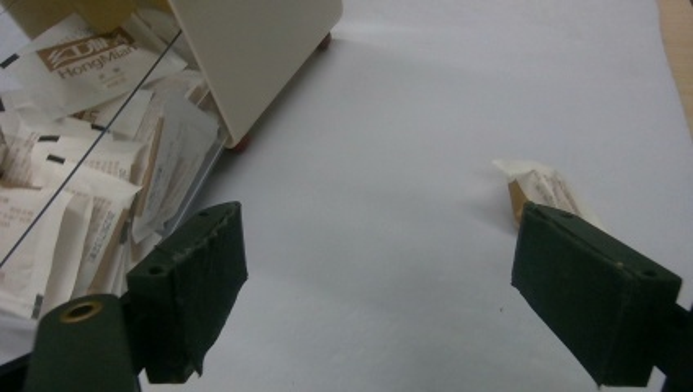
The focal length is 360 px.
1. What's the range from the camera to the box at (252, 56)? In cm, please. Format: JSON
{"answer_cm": 18.9}
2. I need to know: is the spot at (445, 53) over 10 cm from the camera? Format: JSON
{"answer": true}
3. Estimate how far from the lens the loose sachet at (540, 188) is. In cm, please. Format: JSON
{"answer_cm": 15.1}
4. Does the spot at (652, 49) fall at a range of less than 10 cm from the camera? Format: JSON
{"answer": false}
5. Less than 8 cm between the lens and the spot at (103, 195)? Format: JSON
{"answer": false}
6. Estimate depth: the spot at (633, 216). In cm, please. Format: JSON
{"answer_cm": 16.4}
